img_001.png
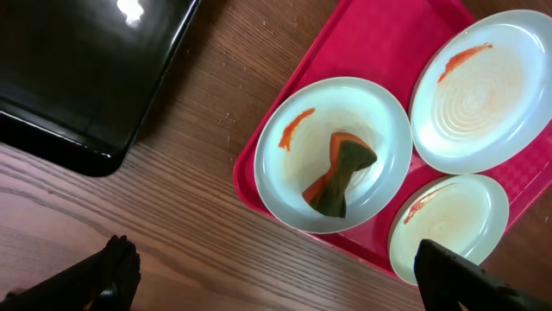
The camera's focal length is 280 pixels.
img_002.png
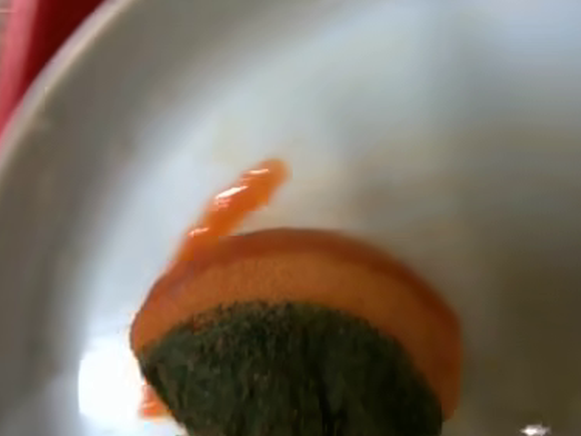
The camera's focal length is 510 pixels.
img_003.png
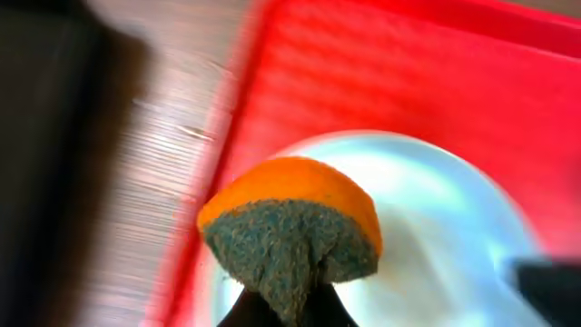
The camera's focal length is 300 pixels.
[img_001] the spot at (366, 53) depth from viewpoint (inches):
11.6
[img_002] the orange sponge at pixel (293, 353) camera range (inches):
3.1
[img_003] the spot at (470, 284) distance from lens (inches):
6.8
